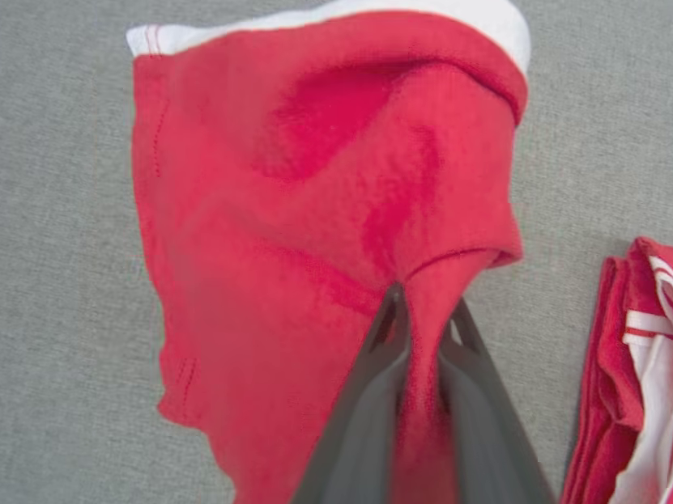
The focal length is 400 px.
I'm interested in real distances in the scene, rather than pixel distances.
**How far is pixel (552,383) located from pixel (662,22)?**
25.0 centimetres

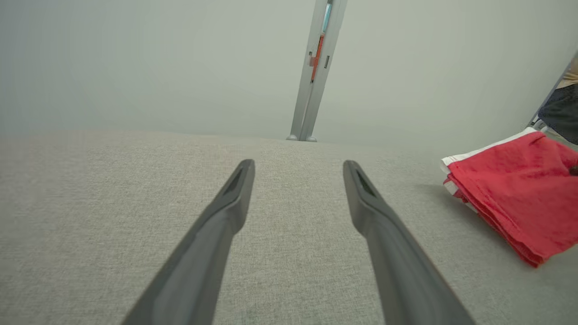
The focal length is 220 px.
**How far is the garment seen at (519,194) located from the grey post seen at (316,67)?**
53.4 centimetres

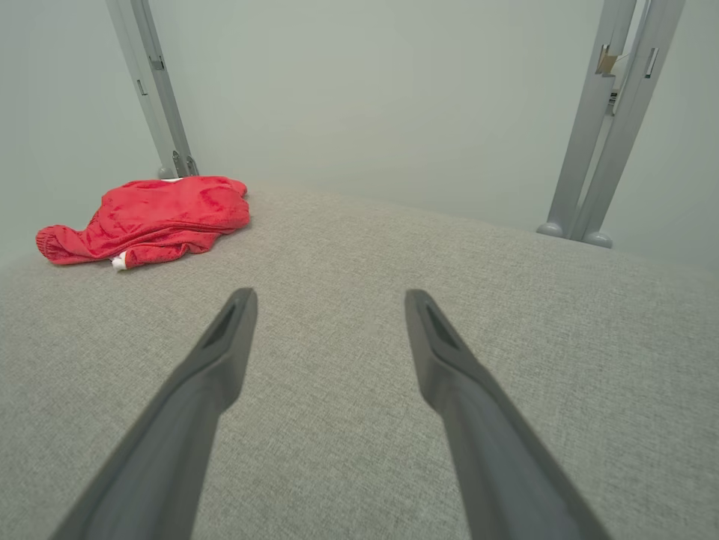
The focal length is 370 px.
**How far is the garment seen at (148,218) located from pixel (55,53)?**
66.0 centimetres

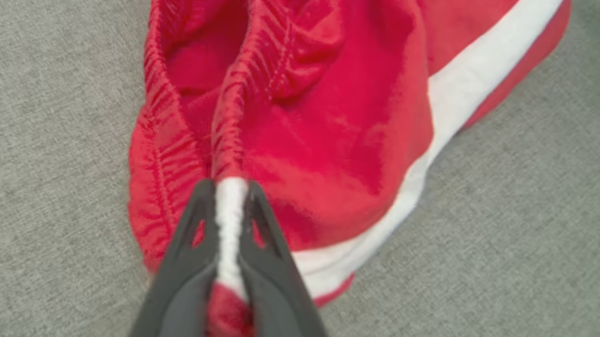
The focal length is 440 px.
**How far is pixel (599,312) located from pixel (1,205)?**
21.3 centimetres

